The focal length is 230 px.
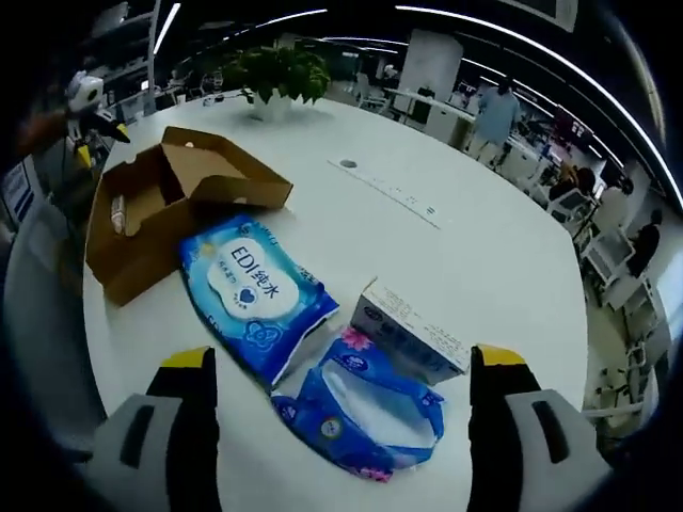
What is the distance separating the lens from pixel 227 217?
0.265 meters

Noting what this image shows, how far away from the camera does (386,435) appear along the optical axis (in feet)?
0.364

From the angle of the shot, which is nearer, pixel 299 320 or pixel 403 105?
pixel 299 320

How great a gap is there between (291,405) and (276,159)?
1.552 ft

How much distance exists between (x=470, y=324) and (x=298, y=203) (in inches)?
12.56

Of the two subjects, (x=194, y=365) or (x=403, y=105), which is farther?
(x=403, y=105)

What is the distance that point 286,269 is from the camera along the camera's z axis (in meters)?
0.229

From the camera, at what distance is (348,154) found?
53.2 centimetres

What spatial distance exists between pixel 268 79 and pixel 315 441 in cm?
81.8

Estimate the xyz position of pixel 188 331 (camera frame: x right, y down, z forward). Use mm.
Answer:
(-168, 86, 192)

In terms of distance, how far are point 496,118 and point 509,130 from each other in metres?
0.194

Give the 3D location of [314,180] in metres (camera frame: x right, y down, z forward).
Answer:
(-0.056, -0.138, 0.419)

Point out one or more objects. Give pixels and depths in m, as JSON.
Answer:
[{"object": "blue tissue pack", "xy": [363, 411], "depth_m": 0.124}, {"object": "box", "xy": [160, 203], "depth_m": 0.314}, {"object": "slot plate", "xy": [390, 192], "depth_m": 0.429}, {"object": "small white carton", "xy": [411, 331], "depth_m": 0.170}]

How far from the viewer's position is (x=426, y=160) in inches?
23.65

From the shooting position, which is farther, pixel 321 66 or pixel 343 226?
pixel 321 66

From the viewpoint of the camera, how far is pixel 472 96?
3461 mm

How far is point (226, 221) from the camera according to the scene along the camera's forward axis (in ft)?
0.828

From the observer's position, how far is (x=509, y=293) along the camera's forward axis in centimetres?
29.5
